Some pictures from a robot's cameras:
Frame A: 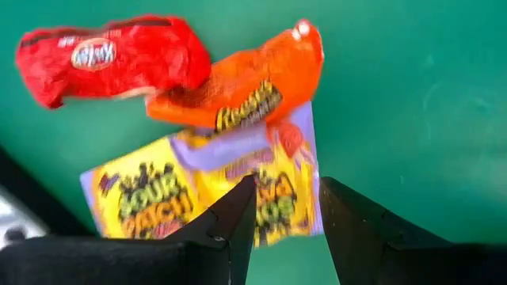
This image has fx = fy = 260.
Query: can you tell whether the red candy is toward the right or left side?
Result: left
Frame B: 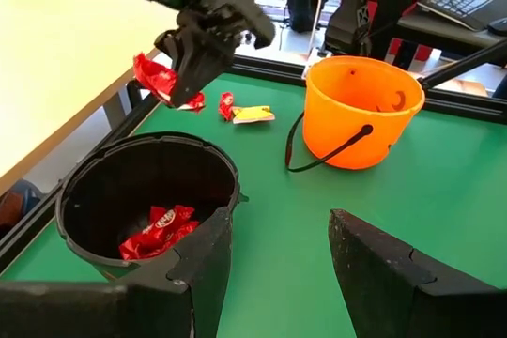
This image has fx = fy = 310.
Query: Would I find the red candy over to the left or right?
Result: left
